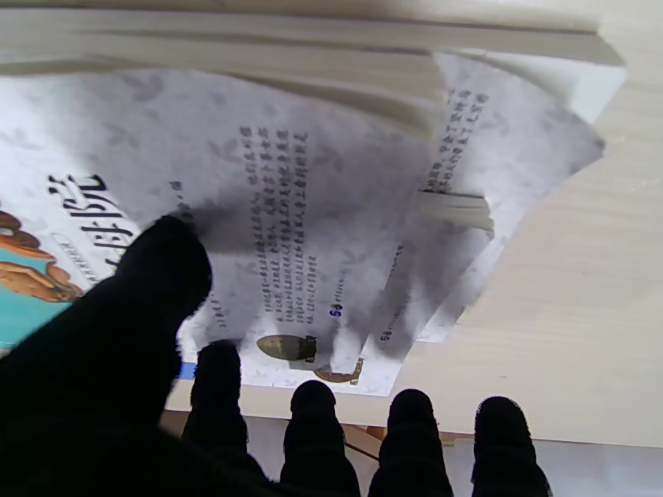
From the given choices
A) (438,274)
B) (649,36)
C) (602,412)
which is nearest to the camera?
(649,36)

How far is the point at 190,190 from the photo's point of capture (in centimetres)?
11.1

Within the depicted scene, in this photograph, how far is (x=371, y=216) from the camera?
0.118m

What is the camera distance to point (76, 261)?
0.453 ft

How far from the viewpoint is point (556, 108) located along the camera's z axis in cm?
9.3

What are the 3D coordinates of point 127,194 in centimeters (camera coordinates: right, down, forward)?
(-6.1, -1.6, 11.6)

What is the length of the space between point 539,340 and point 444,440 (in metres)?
0.301

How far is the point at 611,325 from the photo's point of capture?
181mm

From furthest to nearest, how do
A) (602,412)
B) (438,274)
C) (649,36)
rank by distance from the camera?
(602,412)
(438,274)
(649,36)

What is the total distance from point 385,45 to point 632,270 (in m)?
0.136

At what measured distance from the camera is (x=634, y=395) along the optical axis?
0.253 meters

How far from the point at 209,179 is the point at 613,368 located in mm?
252

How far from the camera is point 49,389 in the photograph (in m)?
0.055

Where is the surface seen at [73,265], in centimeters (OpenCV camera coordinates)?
(-9.4, 0.6, 14.0)

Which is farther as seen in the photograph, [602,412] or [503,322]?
[602,412]

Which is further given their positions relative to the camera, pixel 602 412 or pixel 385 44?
pixel 602 412

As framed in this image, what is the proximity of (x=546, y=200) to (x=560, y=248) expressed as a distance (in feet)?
0.092

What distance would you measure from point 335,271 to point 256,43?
0.074 m

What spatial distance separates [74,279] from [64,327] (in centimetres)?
9.4

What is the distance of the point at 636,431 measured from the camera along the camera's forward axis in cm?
32.5

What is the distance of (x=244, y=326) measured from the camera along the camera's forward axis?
0.157 meters

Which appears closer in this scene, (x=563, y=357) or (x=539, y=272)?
(x=539, y=272)

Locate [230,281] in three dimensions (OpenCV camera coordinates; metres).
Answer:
(-0.036, 0.012, 0.136)
